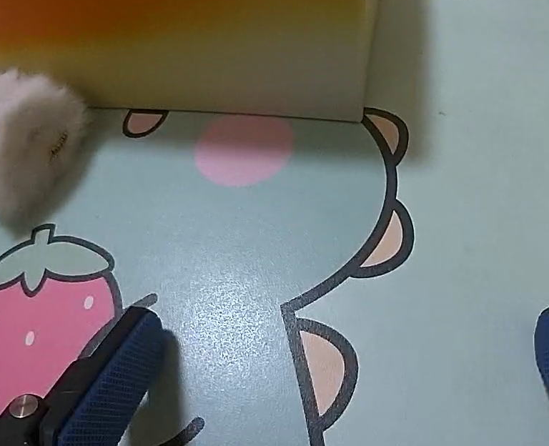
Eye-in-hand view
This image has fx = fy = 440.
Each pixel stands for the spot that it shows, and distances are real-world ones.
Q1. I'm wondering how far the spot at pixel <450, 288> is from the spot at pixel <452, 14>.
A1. 14.3 centimeters

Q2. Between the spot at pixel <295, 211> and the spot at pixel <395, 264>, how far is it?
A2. 3.6 centimeters

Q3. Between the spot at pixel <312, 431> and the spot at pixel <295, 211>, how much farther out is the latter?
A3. 3.5 centimeters

